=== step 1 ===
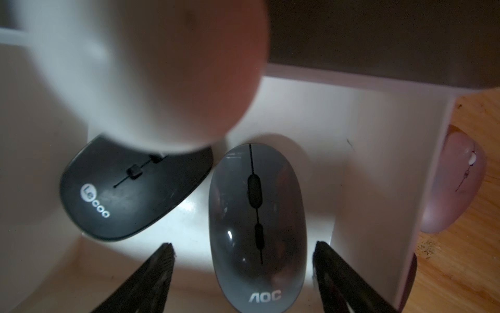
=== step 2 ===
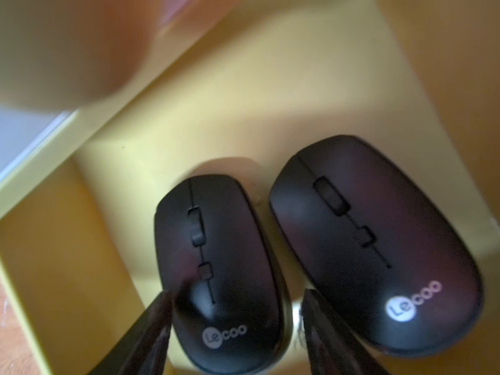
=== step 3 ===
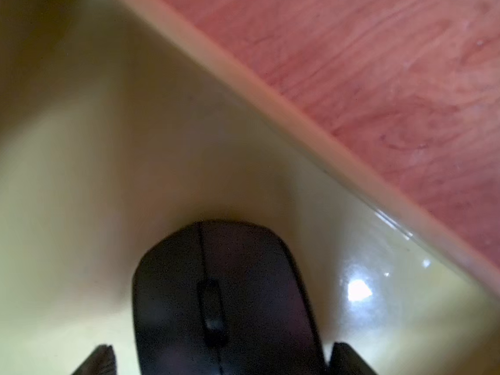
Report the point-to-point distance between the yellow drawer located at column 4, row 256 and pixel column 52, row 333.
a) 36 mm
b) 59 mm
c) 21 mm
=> a
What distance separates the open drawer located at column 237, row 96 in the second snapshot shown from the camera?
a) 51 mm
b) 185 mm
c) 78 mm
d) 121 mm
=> d
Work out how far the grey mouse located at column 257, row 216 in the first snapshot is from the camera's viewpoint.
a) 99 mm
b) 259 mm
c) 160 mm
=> a
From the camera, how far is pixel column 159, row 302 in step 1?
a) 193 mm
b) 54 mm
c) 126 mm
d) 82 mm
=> d
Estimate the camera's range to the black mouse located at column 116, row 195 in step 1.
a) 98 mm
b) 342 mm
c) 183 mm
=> a
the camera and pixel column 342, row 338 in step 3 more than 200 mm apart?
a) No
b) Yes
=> a
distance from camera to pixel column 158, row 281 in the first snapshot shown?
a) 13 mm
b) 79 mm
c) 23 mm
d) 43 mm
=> b
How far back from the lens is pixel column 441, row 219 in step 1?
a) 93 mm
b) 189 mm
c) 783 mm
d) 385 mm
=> b
